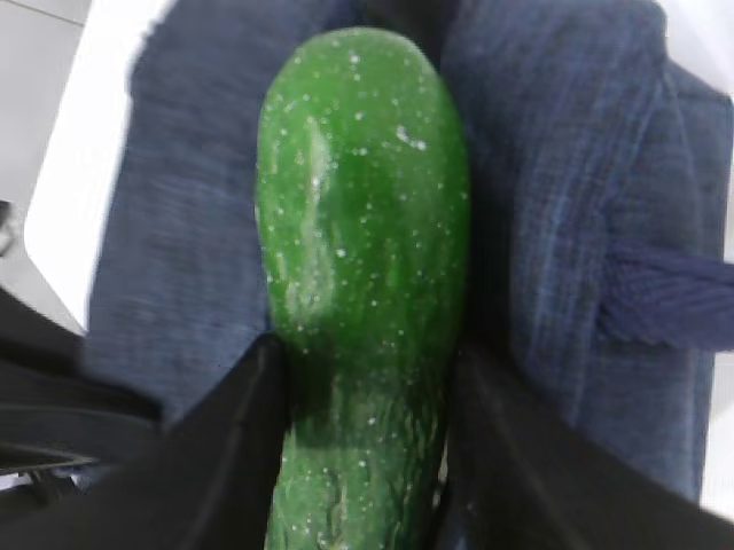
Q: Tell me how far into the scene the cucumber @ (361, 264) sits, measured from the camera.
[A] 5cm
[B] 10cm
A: B
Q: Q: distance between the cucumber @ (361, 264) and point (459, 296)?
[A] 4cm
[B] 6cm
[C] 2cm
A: C
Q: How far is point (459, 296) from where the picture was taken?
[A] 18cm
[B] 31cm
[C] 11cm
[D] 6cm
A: C
